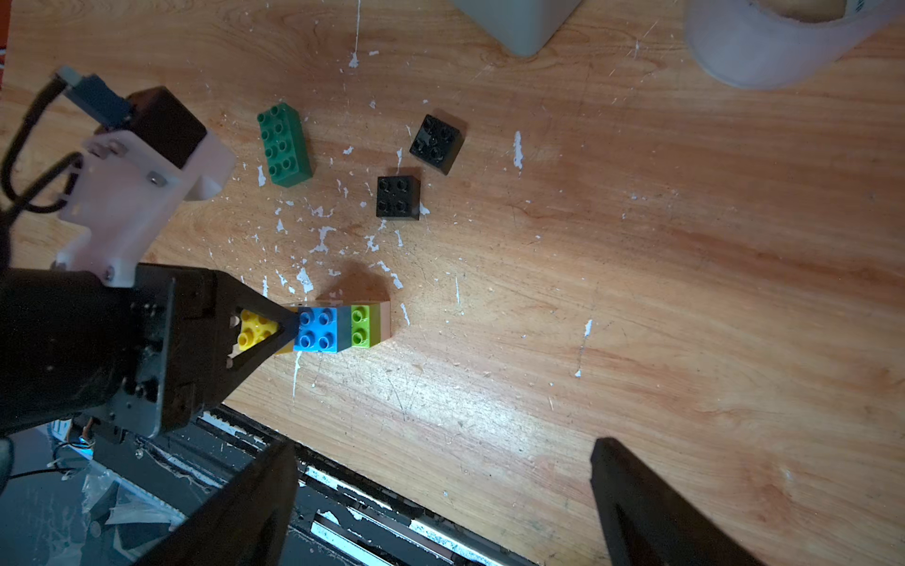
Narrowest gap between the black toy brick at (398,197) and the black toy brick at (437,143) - 0.015 metres
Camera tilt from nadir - 14°
